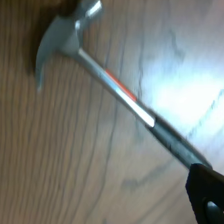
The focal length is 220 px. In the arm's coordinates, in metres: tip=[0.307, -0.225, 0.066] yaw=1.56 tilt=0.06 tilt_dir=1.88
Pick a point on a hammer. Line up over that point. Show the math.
Hammer: at (117, 90)
Spot straight below the gripper: (75, 106)
Error right in the picture ≈ 0.030 m
Error up in the picture ≈ 0.014 m
Picture right, in the arm's axes = (cos(yaw), sin(yaw)) = (cos(1.56), sin(1.56)) = (0.011, 1.000)
Picture up, in the arm's axes = (-sin(yaw), cos(yaw)) = (-1.000, 0.011)
Move = error right × picture right + error up × picture up = 0.030 × (0.011, 1.000) + 0.014 × (-1.000, 0.011) = (-0.014, 0.030) m
Target = tip + move = (0.307, -0.225) + (-0.014, 0.030) = (0.293, -0.195) m
Length of the move = √((-0.014)² + 0.030²) = 0.033 m
Already lined up (within 0.02 m)? 0.033 ≥ 0.02, so no
